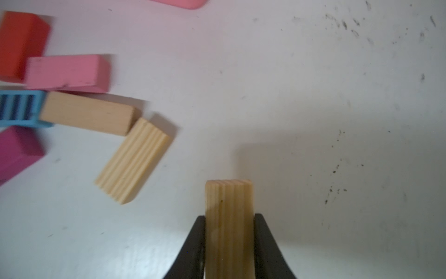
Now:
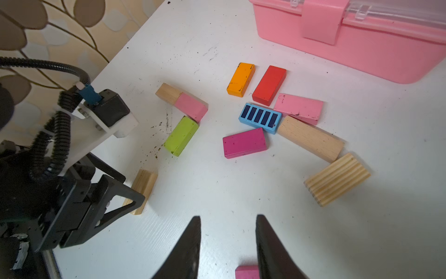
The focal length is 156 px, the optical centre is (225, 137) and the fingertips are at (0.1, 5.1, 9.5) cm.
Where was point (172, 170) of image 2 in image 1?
out of view
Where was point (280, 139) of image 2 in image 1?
[64, 130]
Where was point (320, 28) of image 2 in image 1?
out of view
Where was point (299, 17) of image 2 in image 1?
out of view
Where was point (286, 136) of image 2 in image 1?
[64, 123]
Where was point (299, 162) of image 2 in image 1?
[95, 152]
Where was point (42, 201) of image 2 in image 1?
out of view
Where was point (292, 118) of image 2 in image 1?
[61, 93]
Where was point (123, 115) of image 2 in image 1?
out of view
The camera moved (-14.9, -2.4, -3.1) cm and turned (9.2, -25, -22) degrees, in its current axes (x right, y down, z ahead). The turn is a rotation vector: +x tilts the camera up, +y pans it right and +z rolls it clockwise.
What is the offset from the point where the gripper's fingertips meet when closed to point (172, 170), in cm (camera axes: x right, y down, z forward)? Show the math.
In image 1: out of view, so can't triangulate
Estimated depth ≈ 25.5 cm
Right of the camera ≈ -8.7 cm
Down from the camera ≈ 5.1 cm
From the fingertips = (right, down, depth) - fingertips = (-8.7, 5.1, 25.5) - (0.1, 5.1, 9.5) = (-8.8, 0.0, 16.0) cm
Is that point where the fingertips would close? no
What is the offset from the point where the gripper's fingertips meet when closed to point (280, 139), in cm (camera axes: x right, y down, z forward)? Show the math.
In image 1: (64, 130)
Lens distortion: small
With the camera's turn undone = (64, 130) rotated by (-9.2, 25, 22) degrees = (171, 120)
Disparity in x = 171 - 280 = -109 px
Pixels from centre = 171 - 225 = -54 px
Depth = (focal length * move right - pixels from centre * move ahead) / disparity = (156 * (-14.9) - (-54) * (-3.1)) / (-109) = (-2324.4 - 167.4) / (-109) = -2491.8 / (-109) = 22.9 cm
Right of the camera = (x - centre x) * depth / focal length = (280 - 225) * 22.9 / 156 = 8.1 cm
Down from the camera = (y - centre y) * depth / focal length = (139 - 137) * 22.9 / 156 = 0.3 cm
From the fingertips = (right, down, depth) - fingertips = (8.1, 0.3, 22.9) - (0.1, 5.1, 9.5) = (8.0, -4.8, 13.4) cm
Is that point where the fingertips would close? no
